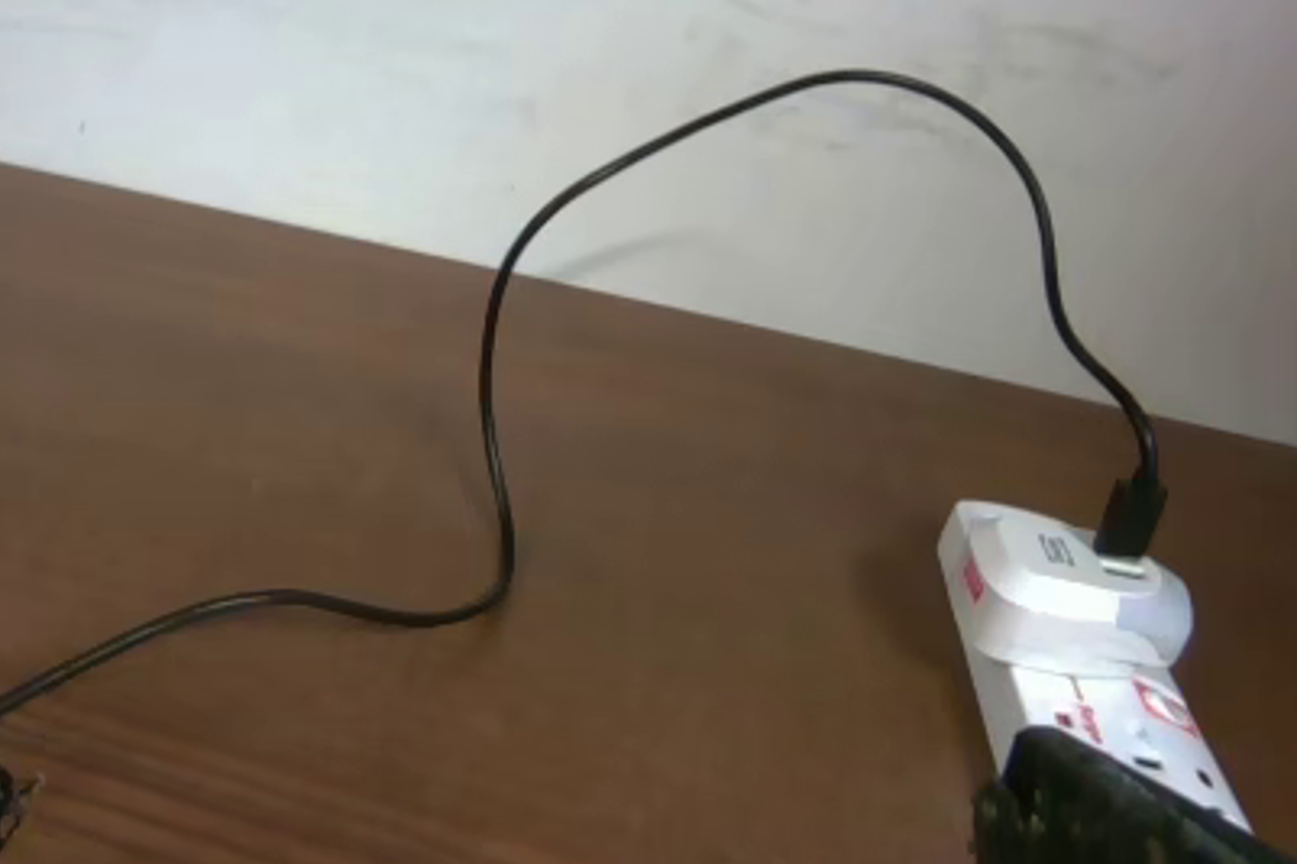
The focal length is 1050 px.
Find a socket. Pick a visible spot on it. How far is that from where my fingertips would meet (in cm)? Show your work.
Where the fingertips would meet: pixel (499, 770), depth ~ 9.5 cm
Socket: pixel (1081, 664), depth ~ 34.2 cm
Forward = object depth - fingertip depth = 34.2 - 9.5 = 24.7 cm
Right of the fingertips ~ 19.1 cm
Down from the fingertips ~ 5.7 cm
Total distance = sqrt(forward**2 + right**2 + down**2) = sqrt(24.7**2 + 19.1**2 + 5.7**2) = 31.7 cm
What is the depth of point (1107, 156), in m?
0.558
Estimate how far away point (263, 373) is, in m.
0.488
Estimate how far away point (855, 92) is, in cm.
56.4
